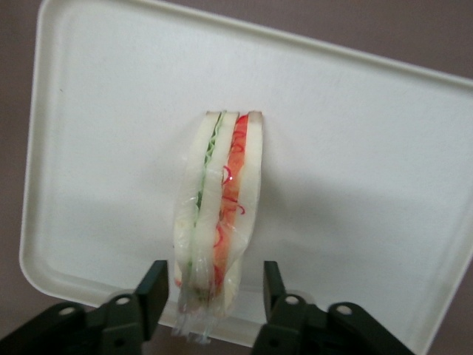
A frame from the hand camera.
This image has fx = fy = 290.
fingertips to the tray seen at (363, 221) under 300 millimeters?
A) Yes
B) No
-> A
